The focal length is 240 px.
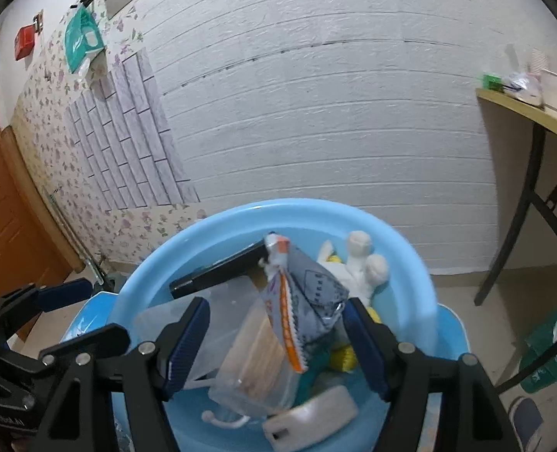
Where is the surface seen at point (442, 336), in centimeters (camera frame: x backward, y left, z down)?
(-17.2, -16.2, 10.5)

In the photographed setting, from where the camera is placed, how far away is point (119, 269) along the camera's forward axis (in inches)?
52.13

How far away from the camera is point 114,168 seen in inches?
31.99

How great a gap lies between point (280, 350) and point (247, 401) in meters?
0.043

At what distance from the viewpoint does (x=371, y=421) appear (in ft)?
0.243

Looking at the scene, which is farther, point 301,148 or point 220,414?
point 301,148

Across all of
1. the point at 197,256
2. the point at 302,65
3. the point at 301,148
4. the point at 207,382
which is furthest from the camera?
the point at 301,148

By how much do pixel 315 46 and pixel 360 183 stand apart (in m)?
0.388

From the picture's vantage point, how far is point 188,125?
63.8cm

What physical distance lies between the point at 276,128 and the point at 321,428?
62.6cm

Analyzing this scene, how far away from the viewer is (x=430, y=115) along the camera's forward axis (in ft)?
1.496

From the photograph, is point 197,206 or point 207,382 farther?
point 197,206

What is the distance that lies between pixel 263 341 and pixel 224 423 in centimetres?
7.1

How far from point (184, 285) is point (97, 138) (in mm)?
952

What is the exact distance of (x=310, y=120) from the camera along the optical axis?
0.560 meters

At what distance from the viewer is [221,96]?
56.5 cm

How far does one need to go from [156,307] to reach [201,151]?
24.75 inches

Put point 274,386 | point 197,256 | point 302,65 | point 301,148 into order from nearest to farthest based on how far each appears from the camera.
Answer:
1. point 274,386
2. point 197,256
3. point 302,65
4. point 301,148

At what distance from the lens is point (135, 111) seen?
0.634 meters

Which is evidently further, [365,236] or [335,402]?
[365,236]

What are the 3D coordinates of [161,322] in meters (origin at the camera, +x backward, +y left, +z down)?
(-0.143, 0.084, 0.068)

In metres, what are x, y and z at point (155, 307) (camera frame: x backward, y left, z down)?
(-0.150, 0.091, 0.059)

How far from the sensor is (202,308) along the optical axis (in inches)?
4.11
